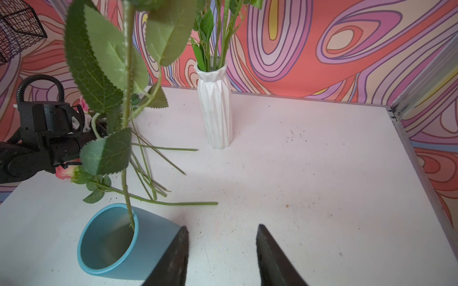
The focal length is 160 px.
Operator: Which horizontal direction in the camera image points from the faceted white vase at pixel <213, 85> toward the smooth matte blue vase at pixel <104, 258>: left or right? Answer in JSON.
Robot: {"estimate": "left"}
Operator: Reading the photo row by row from the top, which of the smooth matte blue vase at pixel <104, 258> or the faceted white vase at pixel <213, 85> would you reach first? Answer in JSON.
Robot: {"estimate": "the faceted white vase"}
Operator: If you stood where the camera is, facing the same way, which way, left or right, would you turn your head to look straight at the smooth matte blue vase at pixel <104, 258>? Answer in JSON.
Robot: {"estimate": "left"}
